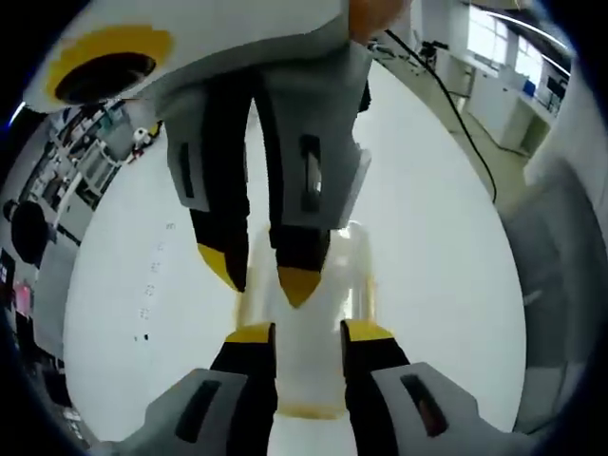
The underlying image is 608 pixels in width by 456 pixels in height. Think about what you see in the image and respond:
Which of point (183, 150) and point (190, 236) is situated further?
point (190, 236)

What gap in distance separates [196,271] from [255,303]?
111 millimetres

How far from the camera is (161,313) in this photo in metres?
0.231

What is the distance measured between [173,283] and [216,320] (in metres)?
0.104

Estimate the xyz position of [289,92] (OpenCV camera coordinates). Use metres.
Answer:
(-0.006, -0.039, 0.048)

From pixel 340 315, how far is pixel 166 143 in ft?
2.403

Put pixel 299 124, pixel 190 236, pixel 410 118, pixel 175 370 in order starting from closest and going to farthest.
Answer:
pixel 299 124, pixel 175 370, pixel 190 236, pixel 410 118

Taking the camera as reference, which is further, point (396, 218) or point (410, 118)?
point (410, 118)

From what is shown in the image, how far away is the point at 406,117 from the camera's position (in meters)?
0.399

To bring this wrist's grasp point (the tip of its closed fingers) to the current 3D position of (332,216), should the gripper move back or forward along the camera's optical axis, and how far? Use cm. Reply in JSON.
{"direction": "back", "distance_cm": 5.4}

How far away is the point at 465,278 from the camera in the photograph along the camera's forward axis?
20.2cm

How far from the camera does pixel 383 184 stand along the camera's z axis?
29.7cm

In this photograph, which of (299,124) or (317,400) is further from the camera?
(317,400)

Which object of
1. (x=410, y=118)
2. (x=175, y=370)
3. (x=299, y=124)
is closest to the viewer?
(x=299, y=124)

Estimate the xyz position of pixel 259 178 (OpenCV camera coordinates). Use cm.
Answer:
(-8.7, -9.1, 34.0)

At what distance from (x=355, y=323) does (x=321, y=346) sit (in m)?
0.122

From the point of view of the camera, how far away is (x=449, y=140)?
343mm

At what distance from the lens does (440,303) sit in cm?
19.5

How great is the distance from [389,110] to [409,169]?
232 millimetres

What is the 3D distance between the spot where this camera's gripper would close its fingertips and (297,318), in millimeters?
105

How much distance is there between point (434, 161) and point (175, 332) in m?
0.521

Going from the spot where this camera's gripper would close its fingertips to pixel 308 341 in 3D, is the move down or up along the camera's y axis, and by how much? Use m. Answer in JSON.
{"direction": "down", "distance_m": 0.074}

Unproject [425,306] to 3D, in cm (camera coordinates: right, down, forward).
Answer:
(13.7, 9.1, 19.8)

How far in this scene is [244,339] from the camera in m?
0.082

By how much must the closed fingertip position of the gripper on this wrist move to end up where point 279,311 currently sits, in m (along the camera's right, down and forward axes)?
(-0.032, 0.045, 0.098)

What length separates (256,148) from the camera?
391 mm

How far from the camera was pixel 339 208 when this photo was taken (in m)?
0.069
